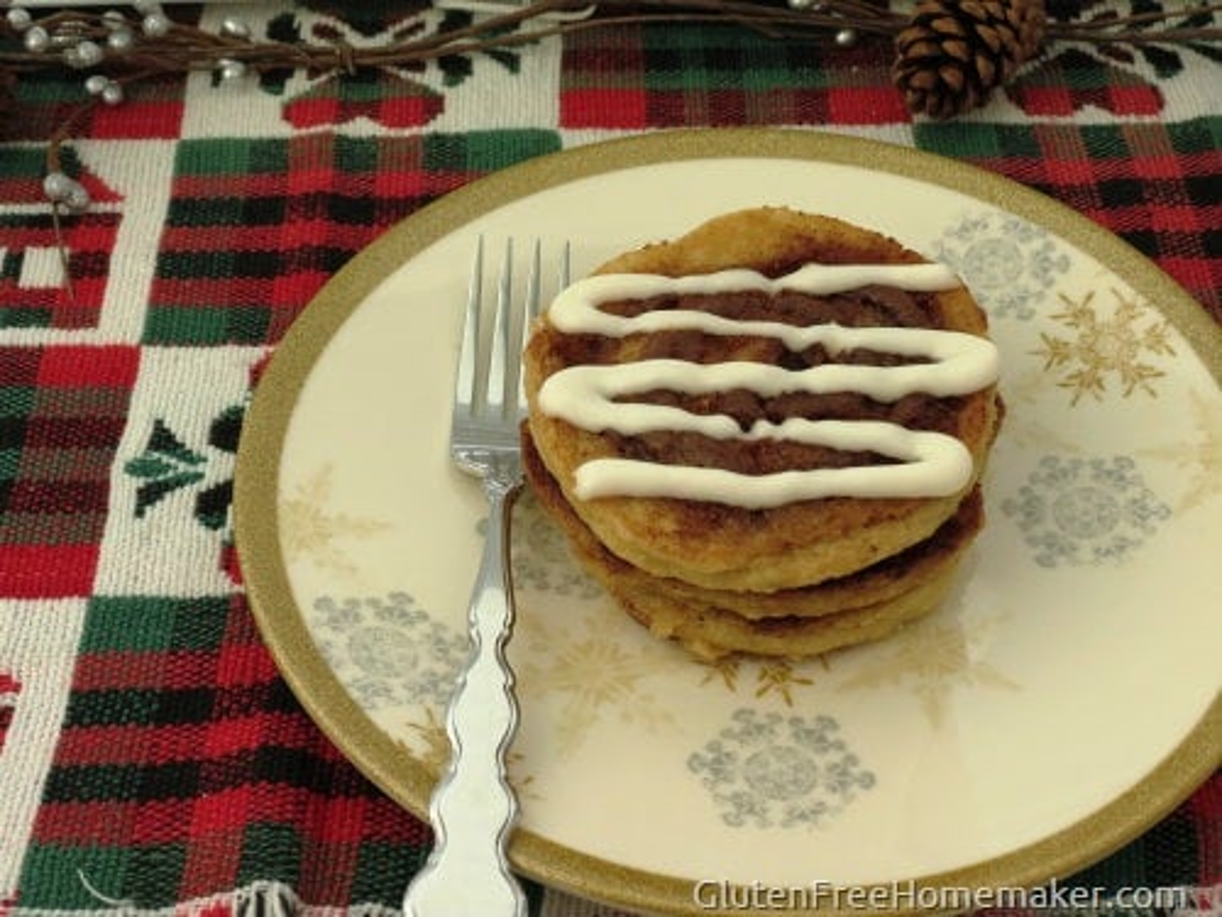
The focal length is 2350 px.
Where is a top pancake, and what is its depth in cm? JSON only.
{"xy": [780, 526], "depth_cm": 46.5}
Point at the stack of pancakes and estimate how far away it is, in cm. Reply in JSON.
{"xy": [719, 526], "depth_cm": 46.6}
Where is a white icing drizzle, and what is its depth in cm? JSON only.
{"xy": [685, 377], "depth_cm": 48.7}
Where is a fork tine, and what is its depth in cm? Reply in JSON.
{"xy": [470, 336], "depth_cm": 53.3}
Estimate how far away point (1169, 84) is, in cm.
65.3
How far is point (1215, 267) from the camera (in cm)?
60.0
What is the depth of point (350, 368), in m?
0.527
